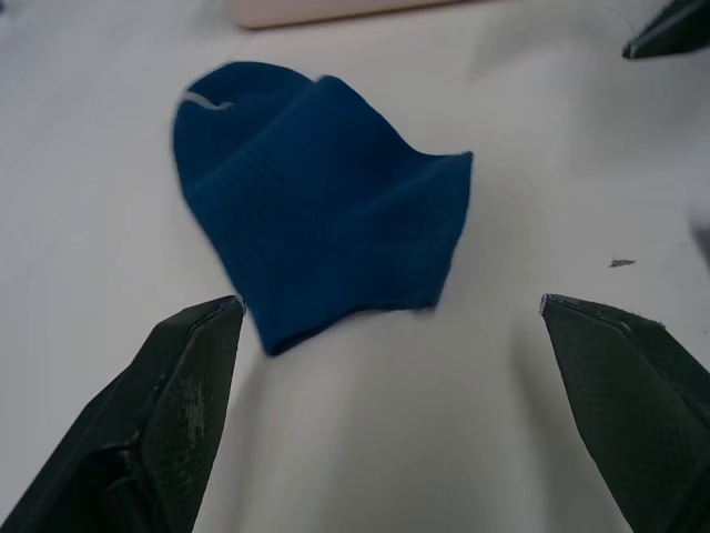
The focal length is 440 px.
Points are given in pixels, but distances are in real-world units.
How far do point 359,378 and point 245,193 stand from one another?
0.080 metres

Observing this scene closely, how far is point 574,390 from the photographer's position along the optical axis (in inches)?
3.46

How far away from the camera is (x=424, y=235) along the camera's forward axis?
0.455ft

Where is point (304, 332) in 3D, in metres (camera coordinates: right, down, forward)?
(-0.016, 0.022, 0.142)

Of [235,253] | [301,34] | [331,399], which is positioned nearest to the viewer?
[331,399]

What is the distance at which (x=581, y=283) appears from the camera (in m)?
0.131

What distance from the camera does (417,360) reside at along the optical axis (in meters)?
0.128

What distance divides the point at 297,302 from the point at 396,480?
0.061m

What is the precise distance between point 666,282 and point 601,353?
6.8 cm

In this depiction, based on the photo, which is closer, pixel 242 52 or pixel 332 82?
pixel 332 82

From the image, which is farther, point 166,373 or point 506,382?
point 506,382

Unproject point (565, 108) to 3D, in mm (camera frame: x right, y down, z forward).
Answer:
(87, -64, 180)

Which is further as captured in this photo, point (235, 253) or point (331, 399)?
point (235, 253)

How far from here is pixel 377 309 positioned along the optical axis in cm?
14.1

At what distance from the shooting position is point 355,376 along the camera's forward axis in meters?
0.129

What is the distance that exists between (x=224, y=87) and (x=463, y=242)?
15.2 cm

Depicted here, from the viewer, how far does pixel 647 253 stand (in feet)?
0.437

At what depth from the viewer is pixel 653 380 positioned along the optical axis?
64 millimetres

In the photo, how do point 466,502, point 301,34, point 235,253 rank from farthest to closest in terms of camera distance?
point 301,34, point 235,253, point 466,502

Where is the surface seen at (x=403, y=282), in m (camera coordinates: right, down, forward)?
(0.016, 0.006, 0.138)

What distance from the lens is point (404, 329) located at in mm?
135

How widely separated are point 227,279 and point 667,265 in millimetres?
142

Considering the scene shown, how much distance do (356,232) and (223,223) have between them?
55 millimetres
